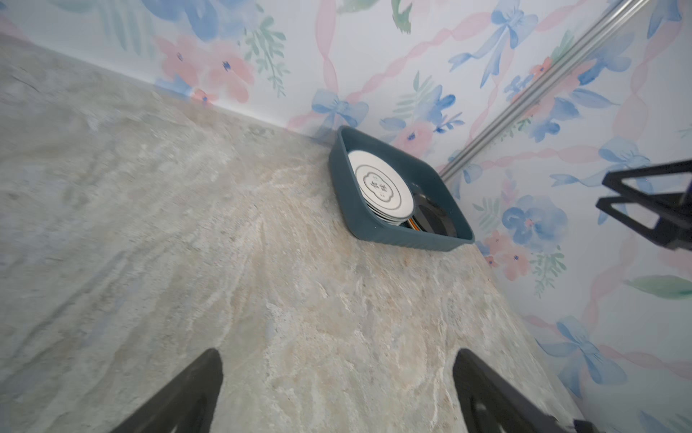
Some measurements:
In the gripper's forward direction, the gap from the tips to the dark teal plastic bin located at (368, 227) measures 297 mm.
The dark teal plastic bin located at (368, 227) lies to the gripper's right.
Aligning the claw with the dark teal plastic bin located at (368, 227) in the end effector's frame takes 52 mm to the right and 102 mm down.
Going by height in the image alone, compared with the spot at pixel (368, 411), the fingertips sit higher.
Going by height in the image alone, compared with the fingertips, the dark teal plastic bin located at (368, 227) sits higher.
